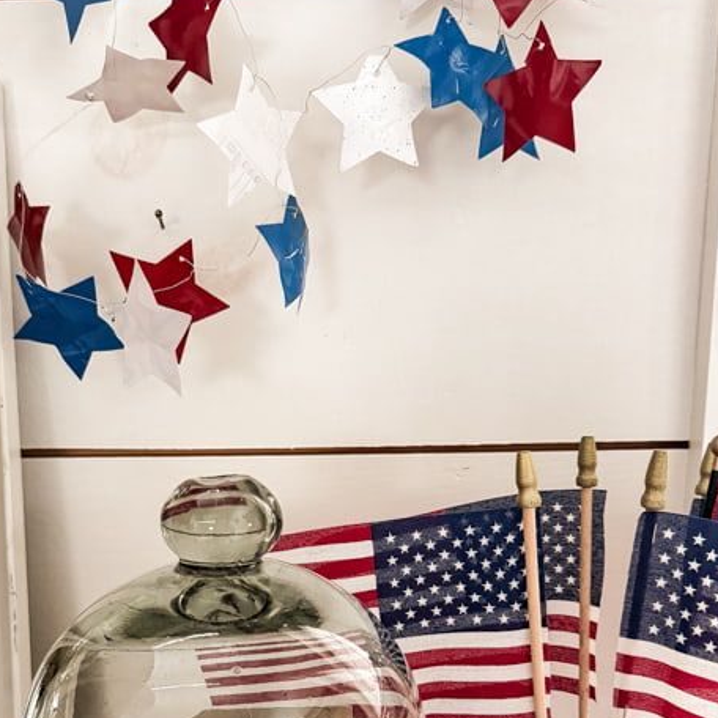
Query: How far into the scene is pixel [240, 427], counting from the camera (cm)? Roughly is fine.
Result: 73 cm
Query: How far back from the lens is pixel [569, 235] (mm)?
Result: 706 mm
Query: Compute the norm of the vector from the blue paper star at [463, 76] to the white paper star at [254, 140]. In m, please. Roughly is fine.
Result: 0.09 m
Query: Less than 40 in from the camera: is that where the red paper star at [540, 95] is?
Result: Yes
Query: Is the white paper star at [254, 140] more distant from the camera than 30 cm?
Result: Yes
